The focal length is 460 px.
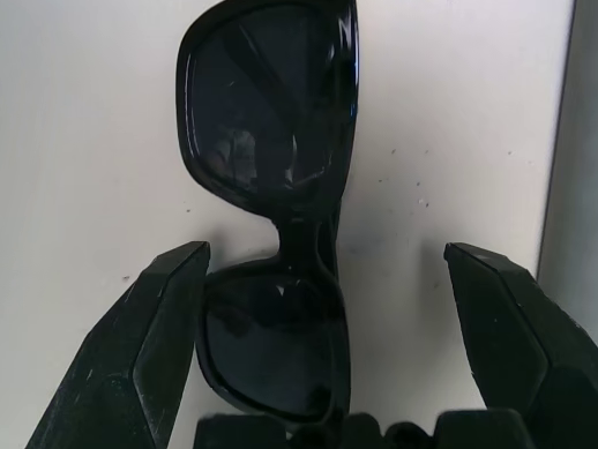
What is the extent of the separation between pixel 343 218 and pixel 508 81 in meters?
0.065

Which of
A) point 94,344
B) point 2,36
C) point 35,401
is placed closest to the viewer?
point 94,344

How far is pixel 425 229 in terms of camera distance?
153 millimetres

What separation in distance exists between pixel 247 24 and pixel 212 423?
102 millimetres

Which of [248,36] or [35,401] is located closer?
[248,36]

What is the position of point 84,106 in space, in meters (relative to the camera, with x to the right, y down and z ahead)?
(-0.063, -0.035, 0.130)

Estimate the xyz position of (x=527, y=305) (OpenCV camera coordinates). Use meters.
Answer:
(0.045, 0.016, 0.093)

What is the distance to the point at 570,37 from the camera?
0.456ft

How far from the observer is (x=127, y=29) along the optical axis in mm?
126

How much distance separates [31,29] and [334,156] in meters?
0.091

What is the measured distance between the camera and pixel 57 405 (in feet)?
0.225

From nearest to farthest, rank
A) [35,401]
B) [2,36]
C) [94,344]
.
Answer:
[94,344]
[2,36]
[35,401]

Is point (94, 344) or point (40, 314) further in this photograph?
point (40, 314)

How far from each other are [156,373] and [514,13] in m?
0.137

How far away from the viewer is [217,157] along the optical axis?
0.130 metres

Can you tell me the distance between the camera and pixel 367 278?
15.6 centimetres

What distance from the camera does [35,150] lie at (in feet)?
0.434

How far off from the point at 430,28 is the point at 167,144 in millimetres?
85

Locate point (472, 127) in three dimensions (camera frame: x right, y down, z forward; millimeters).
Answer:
(54, -30, 144)

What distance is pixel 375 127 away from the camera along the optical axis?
141 mm

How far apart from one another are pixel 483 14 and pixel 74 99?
0.122 m

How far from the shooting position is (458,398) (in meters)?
0.174

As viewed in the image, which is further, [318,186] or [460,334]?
[460,334]
